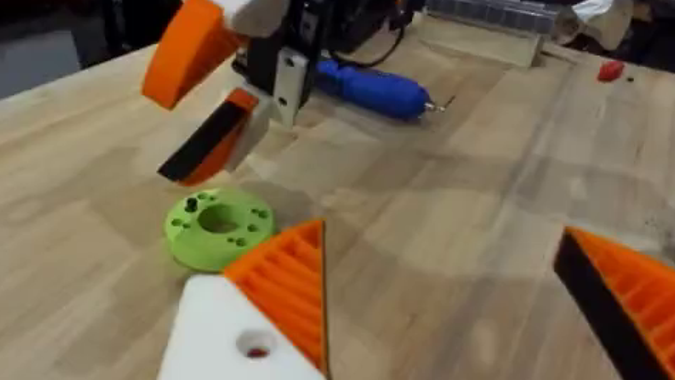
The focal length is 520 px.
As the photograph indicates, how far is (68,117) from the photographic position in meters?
0.572

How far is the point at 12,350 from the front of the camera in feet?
1.056

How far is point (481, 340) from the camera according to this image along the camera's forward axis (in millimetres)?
365

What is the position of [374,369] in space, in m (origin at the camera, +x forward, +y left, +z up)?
(0.335, -0.024, -0.118)

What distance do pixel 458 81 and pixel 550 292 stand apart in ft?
1.358

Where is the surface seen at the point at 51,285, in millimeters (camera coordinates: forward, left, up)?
(370, 209, -70)

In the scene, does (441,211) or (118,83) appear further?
(118,83)

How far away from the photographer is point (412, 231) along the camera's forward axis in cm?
46.1

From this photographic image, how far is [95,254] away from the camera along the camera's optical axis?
0.401m

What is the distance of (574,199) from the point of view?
1.725 ft

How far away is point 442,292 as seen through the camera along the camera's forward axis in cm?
40.0

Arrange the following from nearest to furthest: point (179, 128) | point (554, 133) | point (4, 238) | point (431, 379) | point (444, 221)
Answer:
point (431, 379) < point (4, 238) < point (444, 221) < point (179, 128) < point (554, 133)

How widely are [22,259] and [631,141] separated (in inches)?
25.94

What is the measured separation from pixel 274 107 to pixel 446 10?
1.738 ft

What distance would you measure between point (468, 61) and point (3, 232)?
2.188ft

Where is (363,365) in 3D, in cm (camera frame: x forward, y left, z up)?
(33.8, -1.7, -11.6)

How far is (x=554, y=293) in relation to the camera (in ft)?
1.345

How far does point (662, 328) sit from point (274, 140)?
18.71 inches

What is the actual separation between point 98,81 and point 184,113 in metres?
0.138

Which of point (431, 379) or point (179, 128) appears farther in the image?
point (179, 128)

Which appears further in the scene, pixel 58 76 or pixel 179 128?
pixel 58 76

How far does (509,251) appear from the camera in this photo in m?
0.450

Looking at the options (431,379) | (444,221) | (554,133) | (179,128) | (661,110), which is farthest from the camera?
(661,110)
